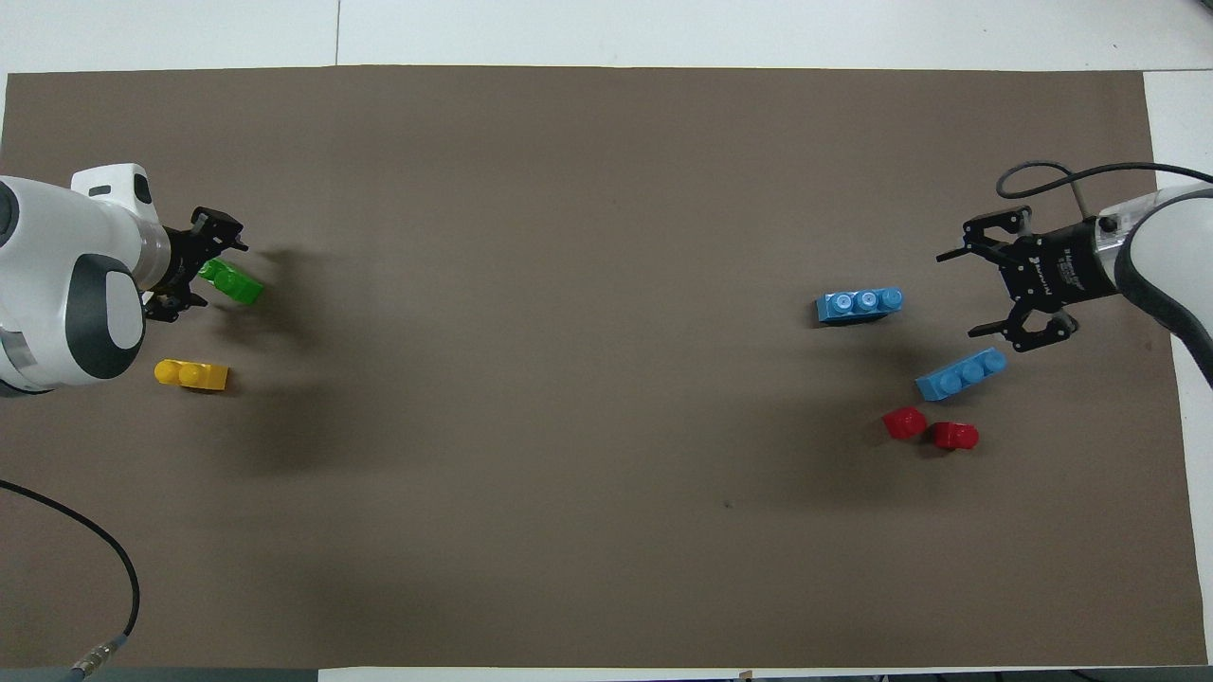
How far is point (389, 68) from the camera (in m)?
0.893
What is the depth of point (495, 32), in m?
0.913
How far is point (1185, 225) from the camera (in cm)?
43.6
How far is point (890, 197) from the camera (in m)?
0.880
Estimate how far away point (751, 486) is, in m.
0.838
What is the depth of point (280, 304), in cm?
85.7
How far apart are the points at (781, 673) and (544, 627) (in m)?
0.303
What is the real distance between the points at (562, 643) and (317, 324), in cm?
51.7
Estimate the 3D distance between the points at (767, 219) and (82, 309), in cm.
74.8
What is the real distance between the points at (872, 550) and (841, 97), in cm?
60.6
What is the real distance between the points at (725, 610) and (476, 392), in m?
0.421
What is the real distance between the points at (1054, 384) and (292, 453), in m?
0.995
